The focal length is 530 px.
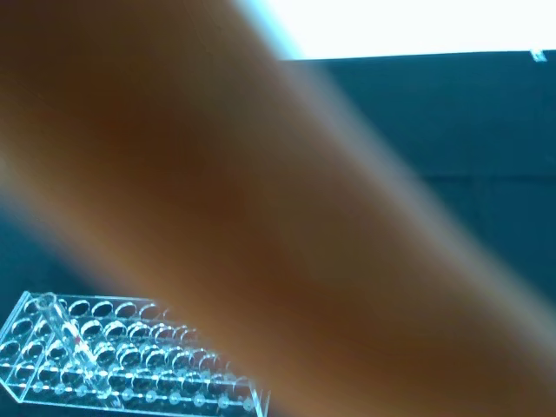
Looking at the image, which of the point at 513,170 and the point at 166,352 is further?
the point at 513,170

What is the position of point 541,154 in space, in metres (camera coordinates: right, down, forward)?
(0.353, -0.075, 0.725)

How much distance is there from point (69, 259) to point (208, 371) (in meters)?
0.25

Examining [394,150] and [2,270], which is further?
[394,150]

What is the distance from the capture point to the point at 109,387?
0.52 meters

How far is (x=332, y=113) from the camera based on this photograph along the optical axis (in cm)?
84.4

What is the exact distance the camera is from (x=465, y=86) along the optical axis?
86.5cm

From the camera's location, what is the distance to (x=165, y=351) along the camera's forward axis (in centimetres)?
54.4

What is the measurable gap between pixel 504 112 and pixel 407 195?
0.796 feet

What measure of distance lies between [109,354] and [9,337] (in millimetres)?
93

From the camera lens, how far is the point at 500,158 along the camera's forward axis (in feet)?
2.38

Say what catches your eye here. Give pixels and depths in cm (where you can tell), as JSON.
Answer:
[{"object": "blurred orange-brown band", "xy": [260, 217]}, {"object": "test tube", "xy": [66, 327]}, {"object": "rack", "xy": [162, 370], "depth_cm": 52.9}]

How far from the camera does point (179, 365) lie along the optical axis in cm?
53.2

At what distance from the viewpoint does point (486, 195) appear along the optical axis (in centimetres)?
67.5

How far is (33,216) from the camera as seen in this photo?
72.9cm

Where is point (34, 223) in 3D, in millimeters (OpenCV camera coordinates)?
(-330, 19, 718)

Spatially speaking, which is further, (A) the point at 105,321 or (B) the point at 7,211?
(B) the point at 7,211

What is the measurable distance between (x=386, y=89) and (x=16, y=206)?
59.1cm
